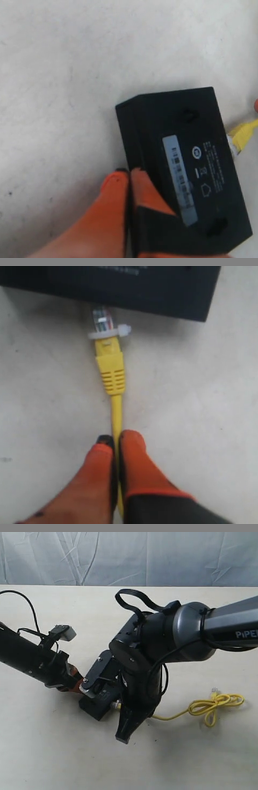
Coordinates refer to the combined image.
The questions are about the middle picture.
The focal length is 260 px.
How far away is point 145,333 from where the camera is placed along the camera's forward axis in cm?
12.7

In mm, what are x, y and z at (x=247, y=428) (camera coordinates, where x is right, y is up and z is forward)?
(69, -19, 161)

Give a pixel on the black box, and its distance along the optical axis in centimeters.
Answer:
[104, 282], 9.4 centimeters

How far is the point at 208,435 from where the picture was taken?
157mm

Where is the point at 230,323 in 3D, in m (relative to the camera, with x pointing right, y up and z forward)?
(0.051, 0.036, 0.136)

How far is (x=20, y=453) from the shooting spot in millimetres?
133

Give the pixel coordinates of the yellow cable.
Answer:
(111, 370)

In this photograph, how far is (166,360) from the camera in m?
0.134

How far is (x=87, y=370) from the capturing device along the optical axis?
12.6 cm

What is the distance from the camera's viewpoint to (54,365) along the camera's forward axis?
0.122 metres

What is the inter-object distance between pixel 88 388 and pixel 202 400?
63 mm

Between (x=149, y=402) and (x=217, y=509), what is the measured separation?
92mm

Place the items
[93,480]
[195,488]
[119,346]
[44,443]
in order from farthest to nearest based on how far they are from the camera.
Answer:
[195,488], [44,443], [119,346], [93,480]

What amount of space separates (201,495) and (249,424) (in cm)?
5.3

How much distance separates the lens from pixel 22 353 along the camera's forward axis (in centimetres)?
11.6

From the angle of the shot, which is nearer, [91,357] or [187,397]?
[91,357]

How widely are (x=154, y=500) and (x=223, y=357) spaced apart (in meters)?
0.096

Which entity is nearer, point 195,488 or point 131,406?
point 131,406

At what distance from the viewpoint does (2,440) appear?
5.06 inches
